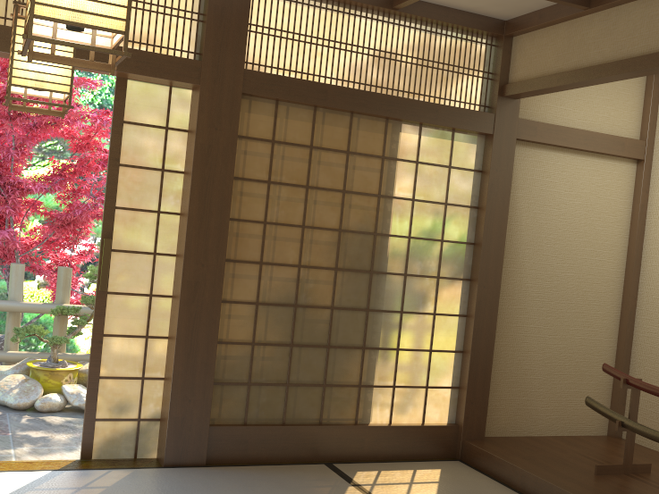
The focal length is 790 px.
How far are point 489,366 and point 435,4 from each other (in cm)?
245

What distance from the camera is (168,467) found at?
15.0ft

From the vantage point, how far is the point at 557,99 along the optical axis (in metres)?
5.69

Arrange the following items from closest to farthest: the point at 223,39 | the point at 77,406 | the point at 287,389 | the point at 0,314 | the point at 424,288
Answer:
1. the point at 223,39
2. the point at 287,389
3. the point at 424,288
4. the point at 77,406
5. the point at 0,314

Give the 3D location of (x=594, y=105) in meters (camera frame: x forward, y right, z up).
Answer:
(5.83, 1.92, 1.03)

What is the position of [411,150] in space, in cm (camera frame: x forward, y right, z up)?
(525, 54, 64)

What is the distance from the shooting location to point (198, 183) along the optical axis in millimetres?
4571

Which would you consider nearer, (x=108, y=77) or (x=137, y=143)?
(x=137, y=143)

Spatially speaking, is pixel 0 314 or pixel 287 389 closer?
pixel 287 389

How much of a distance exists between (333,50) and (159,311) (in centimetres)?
194

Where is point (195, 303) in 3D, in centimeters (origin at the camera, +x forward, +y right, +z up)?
(461, -78, -33)

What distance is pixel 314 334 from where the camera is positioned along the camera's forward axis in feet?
16.5

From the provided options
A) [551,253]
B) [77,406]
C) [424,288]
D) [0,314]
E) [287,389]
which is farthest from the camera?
[0,314]

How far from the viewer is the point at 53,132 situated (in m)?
8.19

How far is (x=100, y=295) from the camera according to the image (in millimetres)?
4564

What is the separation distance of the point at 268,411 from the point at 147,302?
1021 millimetres

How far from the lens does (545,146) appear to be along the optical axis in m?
5.67

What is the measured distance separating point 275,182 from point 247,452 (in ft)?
5.46

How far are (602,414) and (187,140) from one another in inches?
123

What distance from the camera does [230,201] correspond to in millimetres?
4659

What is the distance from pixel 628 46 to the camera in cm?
445

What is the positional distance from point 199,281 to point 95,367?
0.79 m
